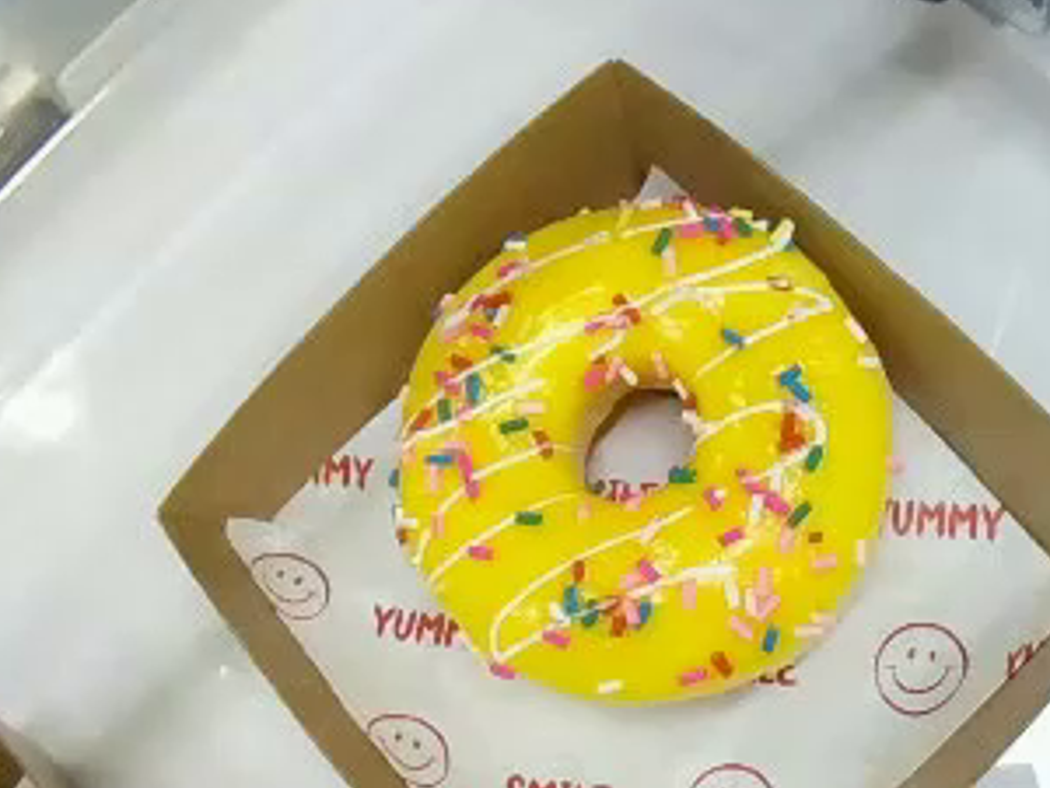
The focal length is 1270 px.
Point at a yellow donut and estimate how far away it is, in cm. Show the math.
Location: (691, 586)
Edges: (642, 204), (642, 698)
Span in the image = 698 - 204 = 494 px
Real span ≈ 8.9 cm
Distance from the camera = focal length * real span / span in the image = 1270 * 8.9 / 494 = 22.9 cm
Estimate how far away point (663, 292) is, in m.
0.22
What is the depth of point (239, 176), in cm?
27.2
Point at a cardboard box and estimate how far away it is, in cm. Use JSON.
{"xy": [593, 148], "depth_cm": 24.2}
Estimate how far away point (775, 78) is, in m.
0.25
